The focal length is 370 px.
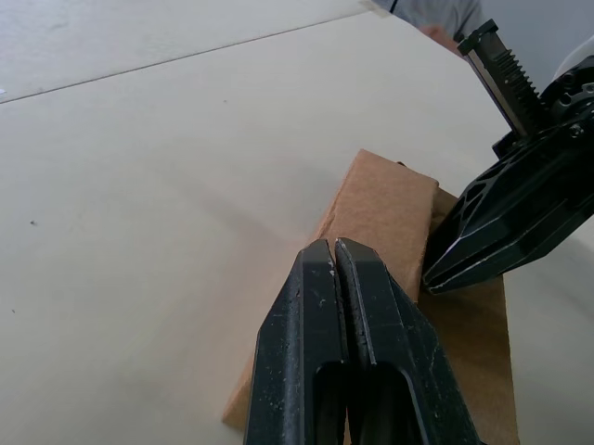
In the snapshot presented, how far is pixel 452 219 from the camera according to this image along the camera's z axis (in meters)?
0.127

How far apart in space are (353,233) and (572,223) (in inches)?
2.89

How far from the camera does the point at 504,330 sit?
0.114 metres

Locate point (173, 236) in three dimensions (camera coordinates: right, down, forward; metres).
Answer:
(-0.055, 0.007, 0.160)

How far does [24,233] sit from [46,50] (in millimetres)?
131

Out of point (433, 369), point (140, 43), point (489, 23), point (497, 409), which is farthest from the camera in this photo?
point (140, 43)

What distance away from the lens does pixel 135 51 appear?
237 mm

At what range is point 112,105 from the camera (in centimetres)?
20.1

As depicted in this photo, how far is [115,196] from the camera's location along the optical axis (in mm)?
164

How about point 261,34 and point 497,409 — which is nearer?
point 497,409

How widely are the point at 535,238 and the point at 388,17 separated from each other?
49.2 cm

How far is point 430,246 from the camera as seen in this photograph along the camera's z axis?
4.92 inches

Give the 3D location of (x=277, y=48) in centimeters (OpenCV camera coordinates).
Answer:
(-1.7, -14.9, 31.3)

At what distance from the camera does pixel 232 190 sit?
19.1 cm

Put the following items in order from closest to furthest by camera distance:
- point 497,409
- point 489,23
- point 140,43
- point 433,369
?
point 433,369
point 497,409
point 489,23
point 140,43

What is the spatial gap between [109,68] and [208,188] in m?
0.107

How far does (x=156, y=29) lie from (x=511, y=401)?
297 mm

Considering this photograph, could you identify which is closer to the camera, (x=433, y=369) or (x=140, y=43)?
(x=433, y=369)

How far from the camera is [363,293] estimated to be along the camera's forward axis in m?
0.066

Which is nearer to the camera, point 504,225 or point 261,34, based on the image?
point 504,225

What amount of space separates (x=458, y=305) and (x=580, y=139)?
6.9cm

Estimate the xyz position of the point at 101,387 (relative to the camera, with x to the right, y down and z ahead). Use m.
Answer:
(-0.060, 0.051, 0.111)

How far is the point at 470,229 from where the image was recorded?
11.6 cm
